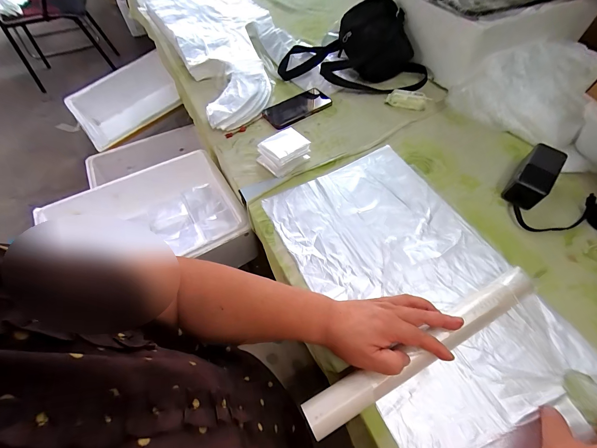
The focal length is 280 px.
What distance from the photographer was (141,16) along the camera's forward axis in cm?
104.9

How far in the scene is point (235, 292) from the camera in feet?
1.108

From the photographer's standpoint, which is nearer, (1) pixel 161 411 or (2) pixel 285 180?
(1) pixel 161 411

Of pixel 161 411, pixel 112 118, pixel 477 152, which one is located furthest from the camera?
pixel 112 118

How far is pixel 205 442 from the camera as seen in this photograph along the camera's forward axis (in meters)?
0.209

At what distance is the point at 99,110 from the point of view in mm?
1527

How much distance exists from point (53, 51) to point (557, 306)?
9.004 feet

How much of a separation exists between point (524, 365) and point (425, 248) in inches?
7.60

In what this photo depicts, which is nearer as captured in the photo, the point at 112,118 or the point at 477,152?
the point at 477,152

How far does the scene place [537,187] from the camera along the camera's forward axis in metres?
0.469

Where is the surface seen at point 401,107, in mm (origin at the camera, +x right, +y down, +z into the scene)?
(247, -278, 660)

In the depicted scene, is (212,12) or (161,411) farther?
(212,12)

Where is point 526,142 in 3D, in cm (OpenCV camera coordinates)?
(48.8, -17.4, 59.1)

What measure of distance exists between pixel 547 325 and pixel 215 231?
1.926 ft

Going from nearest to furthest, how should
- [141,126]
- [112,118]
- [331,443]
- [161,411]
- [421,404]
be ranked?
1. [161,411]
2. [421,404]
3. [331,443]
4. [141,126]
5. [112,118]

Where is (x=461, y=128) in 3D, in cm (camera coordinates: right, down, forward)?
(36.3, -21.3, 61.5)

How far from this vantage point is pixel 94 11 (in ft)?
6.621

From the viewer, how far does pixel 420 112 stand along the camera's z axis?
0.657m

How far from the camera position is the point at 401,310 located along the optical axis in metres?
0.361

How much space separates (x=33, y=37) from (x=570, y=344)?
2.909 metres

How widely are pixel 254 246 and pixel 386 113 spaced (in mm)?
451

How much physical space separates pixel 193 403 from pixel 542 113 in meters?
0.812

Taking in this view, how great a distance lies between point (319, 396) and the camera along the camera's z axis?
0.330m
